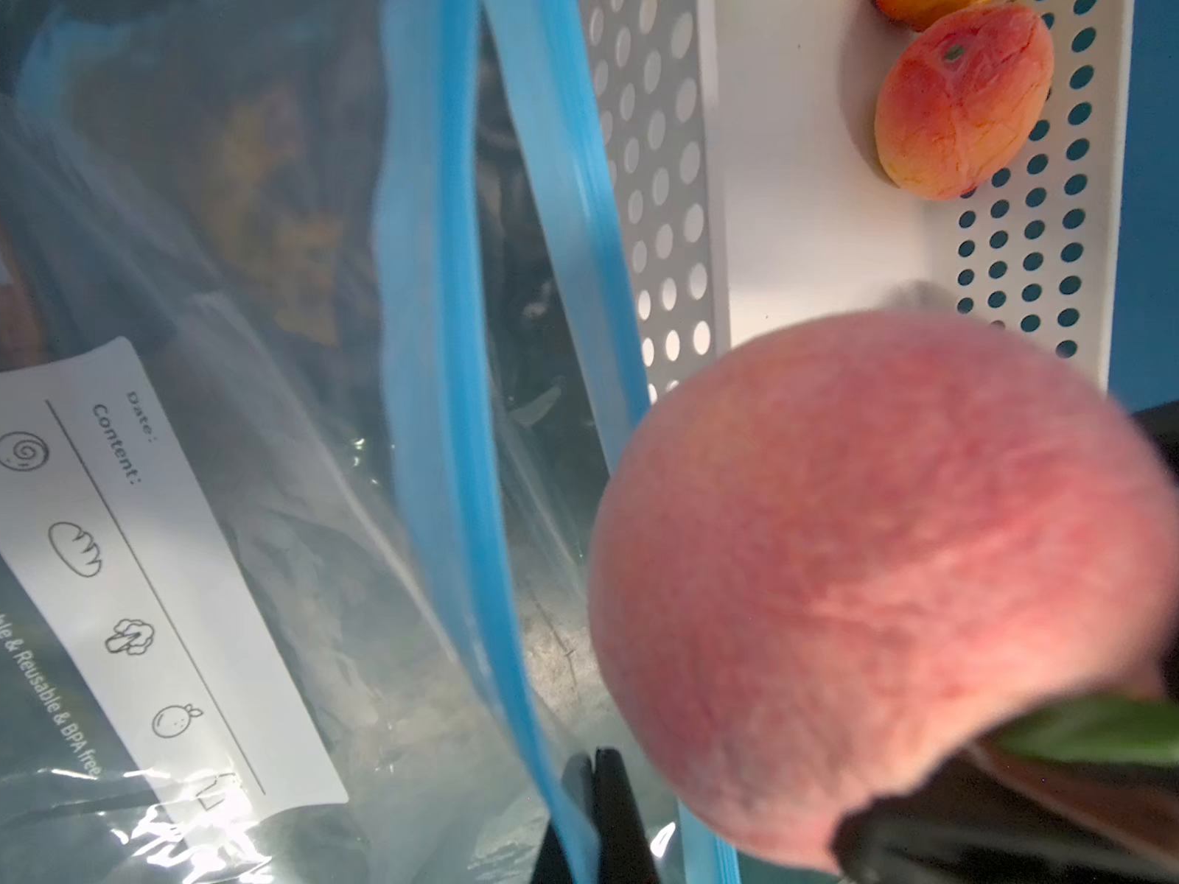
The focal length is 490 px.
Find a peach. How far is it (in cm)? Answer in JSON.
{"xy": [963, 93], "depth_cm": 21.5}
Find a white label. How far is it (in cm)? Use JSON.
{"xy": [54, 446], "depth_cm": 11.6}
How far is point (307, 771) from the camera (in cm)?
15.5
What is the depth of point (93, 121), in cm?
10.8
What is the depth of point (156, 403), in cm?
12.3
